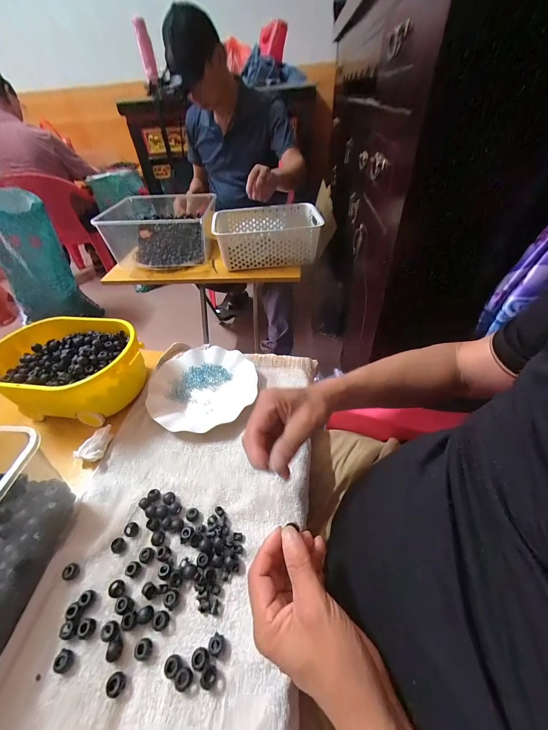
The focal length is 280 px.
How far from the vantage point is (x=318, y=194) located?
1420mm

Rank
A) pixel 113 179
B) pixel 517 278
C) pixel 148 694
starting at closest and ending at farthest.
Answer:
pixel 148 694 → pixel 517 278 → pixel 113 179

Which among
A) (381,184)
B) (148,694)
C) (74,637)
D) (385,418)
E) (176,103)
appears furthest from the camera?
(176,103)

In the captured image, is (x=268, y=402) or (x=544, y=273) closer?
(x=268, y=402)

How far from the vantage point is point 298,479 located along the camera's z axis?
0.38 metres

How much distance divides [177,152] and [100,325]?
1.45 m

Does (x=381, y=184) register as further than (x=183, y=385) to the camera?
Yes

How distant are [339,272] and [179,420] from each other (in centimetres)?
66.1

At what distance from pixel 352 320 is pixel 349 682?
0.86 meters

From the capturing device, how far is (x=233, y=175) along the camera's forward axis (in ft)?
4.04

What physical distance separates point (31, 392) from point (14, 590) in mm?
235

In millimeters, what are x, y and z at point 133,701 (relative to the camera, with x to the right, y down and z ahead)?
(-125, 300, 250)

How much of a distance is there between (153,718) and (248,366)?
16.19 inches

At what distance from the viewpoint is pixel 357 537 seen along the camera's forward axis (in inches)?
13.50

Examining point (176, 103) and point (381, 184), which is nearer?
point (381, 184)

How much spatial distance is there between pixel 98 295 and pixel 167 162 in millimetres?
917

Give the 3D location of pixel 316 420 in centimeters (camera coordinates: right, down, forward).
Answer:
(4.6, 6.0, 30.5)

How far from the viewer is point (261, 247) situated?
30.99 inches

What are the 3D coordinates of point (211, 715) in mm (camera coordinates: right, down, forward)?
(-53, 301, 241)

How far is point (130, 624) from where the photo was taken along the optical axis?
0.920ft

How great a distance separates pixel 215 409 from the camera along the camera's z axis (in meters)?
0.46

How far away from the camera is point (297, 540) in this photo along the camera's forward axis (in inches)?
9.96

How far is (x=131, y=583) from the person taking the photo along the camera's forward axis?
0.31 m
